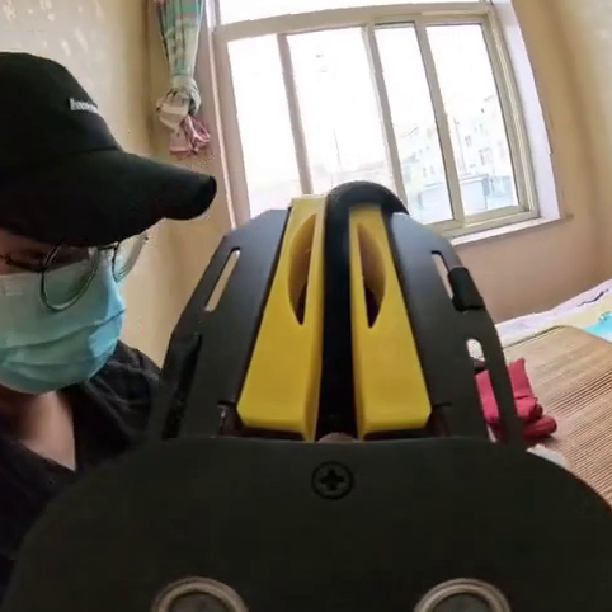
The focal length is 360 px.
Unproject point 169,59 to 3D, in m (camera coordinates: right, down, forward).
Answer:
(-0.666, -1.084, 1.307)

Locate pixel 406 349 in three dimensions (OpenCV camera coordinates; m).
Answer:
(0.021, 0.010, 0.074)

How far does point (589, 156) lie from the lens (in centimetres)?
138.4

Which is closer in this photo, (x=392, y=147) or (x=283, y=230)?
(x=283, y=230)

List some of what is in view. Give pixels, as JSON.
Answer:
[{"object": "black pants", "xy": [338, 321]}, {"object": "bright window", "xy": [370, 118]}]

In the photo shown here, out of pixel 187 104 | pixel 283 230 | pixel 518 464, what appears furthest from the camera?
pixel 187 104

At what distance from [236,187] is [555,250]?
164.7cm

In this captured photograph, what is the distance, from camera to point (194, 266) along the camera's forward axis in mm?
1689

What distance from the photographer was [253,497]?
0.052m

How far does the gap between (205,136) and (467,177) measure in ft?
4.440

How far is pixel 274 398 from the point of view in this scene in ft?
0.227

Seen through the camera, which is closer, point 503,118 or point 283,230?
point 283,230

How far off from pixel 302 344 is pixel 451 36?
214.6cm

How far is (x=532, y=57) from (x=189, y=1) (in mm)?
1786

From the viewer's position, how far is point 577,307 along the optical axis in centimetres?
113.6

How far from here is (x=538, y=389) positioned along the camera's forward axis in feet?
2.843

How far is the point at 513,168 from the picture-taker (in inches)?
64.47

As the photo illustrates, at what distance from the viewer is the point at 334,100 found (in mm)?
1571
